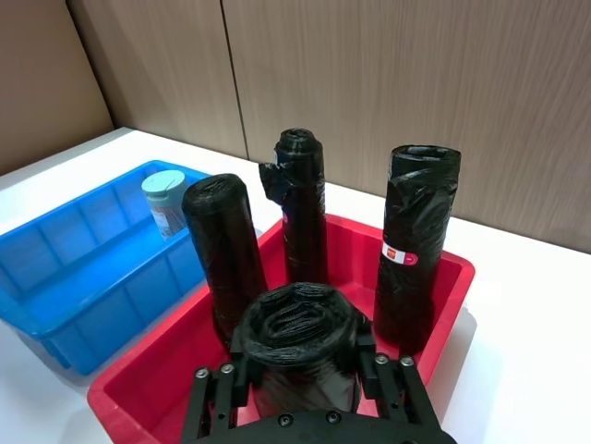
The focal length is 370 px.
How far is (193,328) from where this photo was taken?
0.281m

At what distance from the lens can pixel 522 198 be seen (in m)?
0.400

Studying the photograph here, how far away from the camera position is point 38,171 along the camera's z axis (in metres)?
0.664

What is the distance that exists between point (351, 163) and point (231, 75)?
0.230 metres

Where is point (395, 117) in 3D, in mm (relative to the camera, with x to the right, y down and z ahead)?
(122, -126, 436)

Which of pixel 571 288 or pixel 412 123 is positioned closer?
pixel 571 288

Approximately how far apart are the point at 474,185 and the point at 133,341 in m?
0.402

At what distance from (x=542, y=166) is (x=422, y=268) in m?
0.211

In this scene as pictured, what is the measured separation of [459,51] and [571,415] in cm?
32.7

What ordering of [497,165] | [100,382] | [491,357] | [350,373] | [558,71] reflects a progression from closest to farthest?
[350,373]
[100,382]
[491,357]
[558,71]
[497,165]

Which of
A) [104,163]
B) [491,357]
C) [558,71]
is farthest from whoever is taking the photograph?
[104,163]

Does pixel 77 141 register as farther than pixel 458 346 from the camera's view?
Yes

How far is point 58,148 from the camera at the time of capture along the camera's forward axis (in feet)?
2.411

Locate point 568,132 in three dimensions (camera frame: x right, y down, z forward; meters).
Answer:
(0.261, -0.086, 0.343)

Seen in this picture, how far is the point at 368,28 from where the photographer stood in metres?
0.399

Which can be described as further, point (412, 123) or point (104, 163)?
point (104, 163)

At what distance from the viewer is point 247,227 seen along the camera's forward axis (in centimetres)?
23.6

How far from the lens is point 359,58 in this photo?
423 mm

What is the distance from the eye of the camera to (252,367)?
0.137 meters

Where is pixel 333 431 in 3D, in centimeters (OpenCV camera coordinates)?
(1.2, 6.1, 10.5)

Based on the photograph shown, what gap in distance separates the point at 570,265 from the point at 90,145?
0.821 meters

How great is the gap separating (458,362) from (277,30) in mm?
430

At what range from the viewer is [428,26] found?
36.3cm
